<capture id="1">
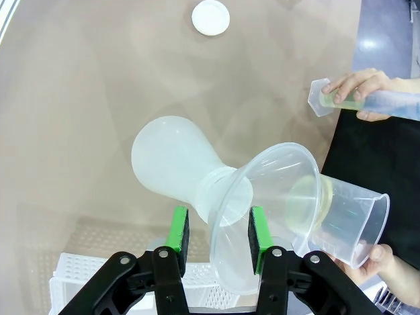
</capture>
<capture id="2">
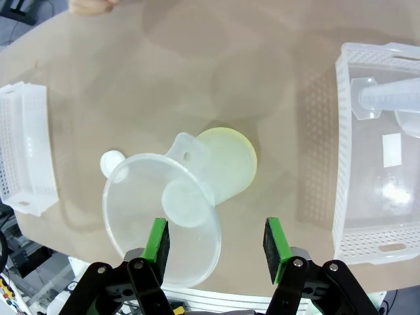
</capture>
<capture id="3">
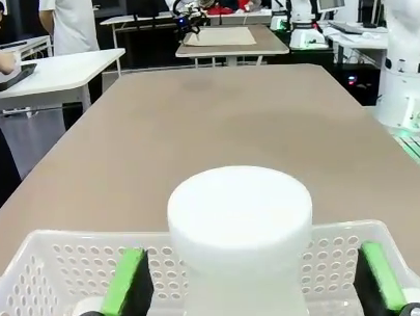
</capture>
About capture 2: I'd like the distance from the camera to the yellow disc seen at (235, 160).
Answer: 29.3 cm
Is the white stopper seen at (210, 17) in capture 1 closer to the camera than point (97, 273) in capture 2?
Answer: no
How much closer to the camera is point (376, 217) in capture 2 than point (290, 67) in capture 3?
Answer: 73.0 cm
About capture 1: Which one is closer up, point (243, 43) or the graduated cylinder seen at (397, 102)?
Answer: the graduated cylinder seen at (397, 102)
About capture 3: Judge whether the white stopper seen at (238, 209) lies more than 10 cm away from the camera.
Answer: yes
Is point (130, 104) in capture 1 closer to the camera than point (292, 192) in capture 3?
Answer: no
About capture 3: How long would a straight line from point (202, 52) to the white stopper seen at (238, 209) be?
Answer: 183.5 cm
